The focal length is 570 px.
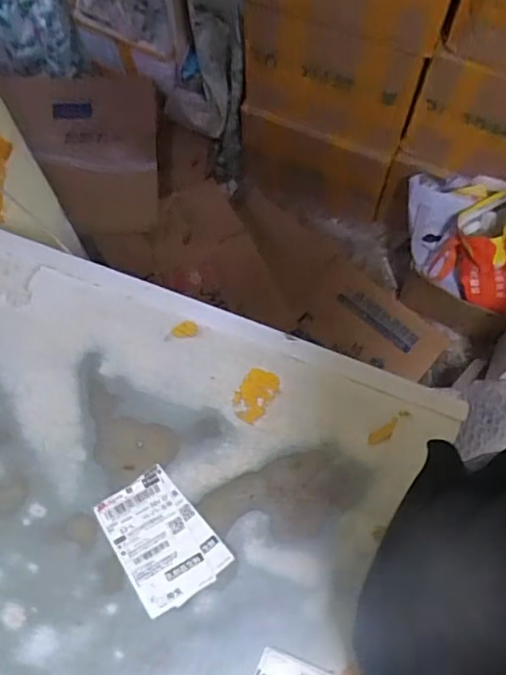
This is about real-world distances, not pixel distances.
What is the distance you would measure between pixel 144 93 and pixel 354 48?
1.876 ft

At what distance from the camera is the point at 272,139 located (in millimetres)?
1476

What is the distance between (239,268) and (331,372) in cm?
90.6

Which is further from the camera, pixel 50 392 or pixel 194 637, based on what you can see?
pixel 50 392

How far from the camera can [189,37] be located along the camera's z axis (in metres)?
1.466

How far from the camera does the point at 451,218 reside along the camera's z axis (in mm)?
1335

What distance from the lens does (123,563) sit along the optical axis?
1.838 feet

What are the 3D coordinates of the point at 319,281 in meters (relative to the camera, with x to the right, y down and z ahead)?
(0.177, -0.131, 1.541)

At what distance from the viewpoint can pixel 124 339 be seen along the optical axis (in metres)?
0.670

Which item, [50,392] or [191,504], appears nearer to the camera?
[191,504]

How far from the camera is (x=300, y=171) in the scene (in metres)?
1.517

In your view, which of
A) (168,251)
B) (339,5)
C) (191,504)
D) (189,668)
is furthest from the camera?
(168,251)

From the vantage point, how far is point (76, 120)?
159.4cm

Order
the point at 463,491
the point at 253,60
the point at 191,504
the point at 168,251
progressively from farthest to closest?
the point at 168,251
the point at 253,60
the point at 191,504
the point at 463,491

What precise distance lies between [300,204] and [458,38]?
56.1cm

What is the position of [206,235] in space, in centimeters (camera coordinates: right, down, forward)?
(-11.1, -24.0, 152.0)

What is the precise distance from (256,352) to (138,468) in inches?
7.26

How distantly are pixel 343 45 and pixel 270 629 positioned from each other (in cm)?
112.0

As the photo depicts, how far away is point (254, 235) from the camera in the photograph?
5.117ft

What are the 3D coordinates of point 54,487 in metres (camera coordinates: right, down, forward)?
(-0.207, 0.161, 0.594)

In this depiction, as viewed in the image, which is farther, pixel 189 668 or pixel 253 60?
pixel 253 60

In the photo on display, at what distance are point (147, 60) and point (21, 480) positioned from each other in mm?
1271

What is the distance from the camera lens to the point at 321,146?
1.433 meters
